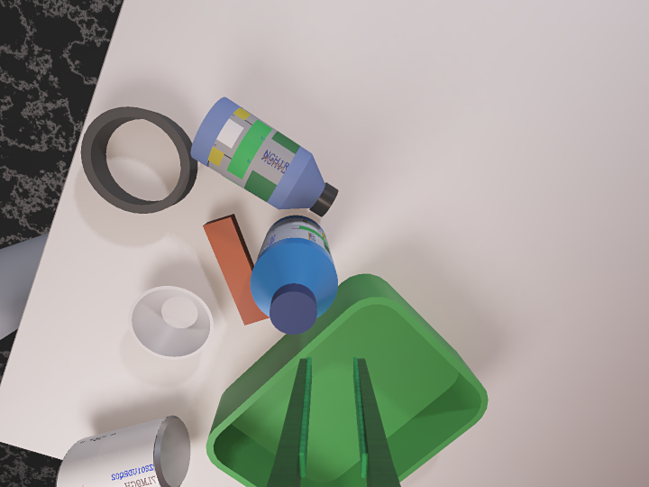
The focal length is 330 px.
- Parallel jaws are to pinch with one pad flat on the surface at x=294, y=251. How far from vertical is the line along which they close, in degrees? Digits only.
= 56
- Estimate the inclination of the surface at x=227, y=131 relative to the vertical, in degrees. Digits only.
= 74
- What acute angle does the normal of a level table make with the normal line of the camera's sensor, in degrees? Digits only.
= 17
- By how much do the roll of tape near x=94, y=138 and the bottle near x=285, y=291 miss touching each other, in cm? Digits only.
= 8.4
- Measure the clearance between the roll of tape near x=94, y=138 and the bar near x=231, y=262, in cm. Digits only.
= 3.2
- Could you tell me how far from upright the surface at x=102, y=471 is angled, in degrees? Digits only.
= 48
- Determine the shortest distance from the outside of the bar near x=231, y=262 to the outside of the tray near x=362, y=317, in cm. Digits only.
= 3.3
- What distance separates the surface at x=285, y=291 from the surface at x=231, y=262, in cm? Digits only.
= 14.5
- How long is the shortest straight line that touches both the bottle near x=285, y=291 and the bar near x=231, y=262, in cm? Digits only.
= 1.6
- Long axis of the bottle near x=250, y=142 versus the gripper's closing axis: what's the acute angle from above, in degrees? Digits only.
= 33
